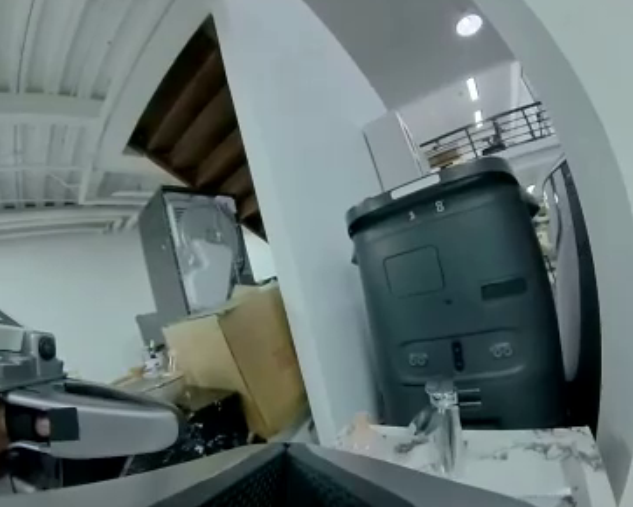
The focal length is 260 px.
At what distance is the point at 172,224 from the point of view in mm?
1504

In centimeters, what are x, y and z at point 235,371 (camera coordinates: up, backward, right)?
(-36.8, -75.0, -25.7)

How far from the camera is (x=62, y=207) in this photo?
2.287m

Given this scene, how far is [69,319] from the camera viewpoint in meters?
2.133

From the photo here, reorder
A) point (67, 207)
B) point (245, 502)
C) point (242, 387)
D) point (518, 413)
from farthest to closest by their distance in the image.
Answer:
point (67, 207), point (242, 387), point (518, 413), point (245, 502)

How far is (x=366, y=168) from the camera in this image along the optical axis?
5.670ft

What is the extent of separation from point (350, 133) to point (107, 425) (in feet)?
6.103

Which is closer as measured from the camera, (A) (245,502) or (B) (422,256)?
(A) (245,502)

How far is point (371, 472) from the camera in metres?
0.066

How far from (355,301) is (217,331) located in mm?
596

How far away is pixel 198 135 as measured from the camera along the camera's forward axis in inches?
80.79

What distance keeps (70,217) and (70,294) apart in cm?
86.0

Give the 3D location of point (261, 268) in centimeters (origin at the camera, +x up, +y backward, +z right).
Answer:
(-15.7, -290.9, -61.2)

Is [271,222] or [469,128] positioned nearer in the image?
[271,222]

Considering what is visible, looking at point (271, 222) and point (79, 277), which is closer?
point (271, 222)

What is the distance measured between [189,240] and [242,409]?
1.148m

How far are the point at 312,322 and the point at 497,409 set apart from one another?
62.2cm

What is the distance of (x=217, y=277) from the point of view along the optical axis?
63.87 inches

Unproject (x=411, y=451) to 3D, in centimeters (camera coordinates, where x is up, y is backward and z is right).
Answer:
(-35.5, -38.8, 18.6)

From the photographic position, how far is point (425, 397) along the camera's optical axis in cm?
68.8

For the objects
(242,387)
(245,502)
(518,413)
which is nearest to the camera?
(245,502)

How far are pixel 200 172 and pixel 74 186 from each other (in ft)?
4.710

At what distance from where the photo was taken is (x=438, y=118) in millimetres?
5388
